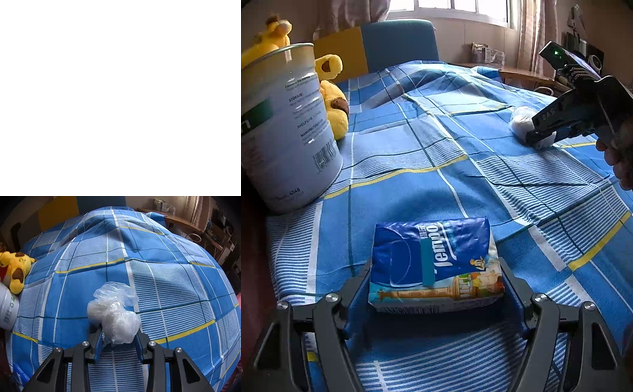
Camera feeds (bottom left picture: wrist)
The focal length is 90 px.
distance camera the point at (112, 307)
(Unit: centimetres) Roughly 9.8 cm.
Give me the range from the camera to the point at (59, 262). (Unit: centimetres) Roughly 19.6 cm.
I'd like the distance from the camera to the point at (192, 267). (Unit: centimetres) Roughly 16.7 cm.
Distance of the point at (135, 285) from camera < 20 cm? Yes.
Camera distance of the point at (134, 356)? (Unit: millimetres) Roughly 104 mm.
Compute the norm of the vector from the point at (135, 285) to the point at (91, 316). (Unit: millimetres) Roughly 85 mm.
